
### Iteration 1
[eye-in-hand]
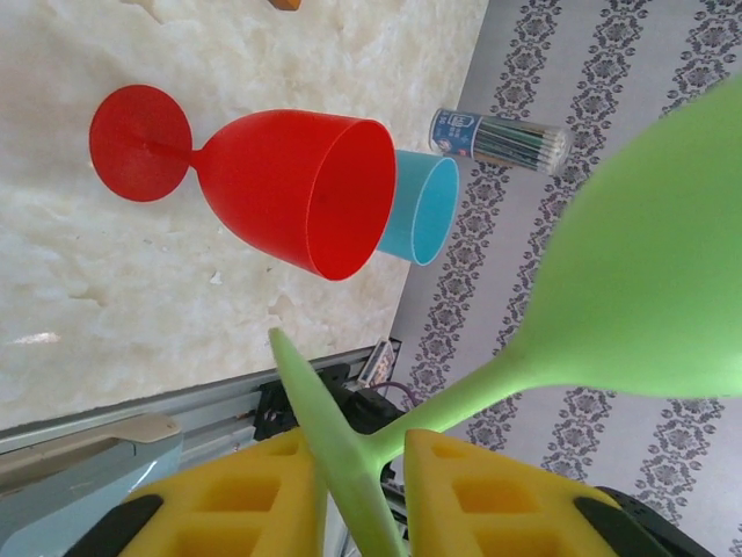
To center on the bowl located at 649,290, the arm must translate right.

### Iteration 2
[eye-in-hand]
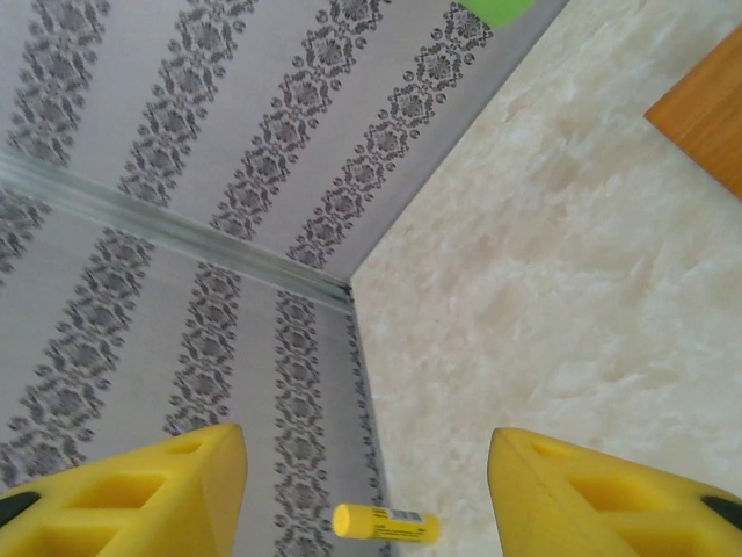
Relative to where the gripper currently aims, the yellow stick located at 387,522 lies 19 millimetres right and 297 millimetres down.
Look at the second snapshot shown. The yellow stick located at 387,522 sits 403 millimetres from the camera.
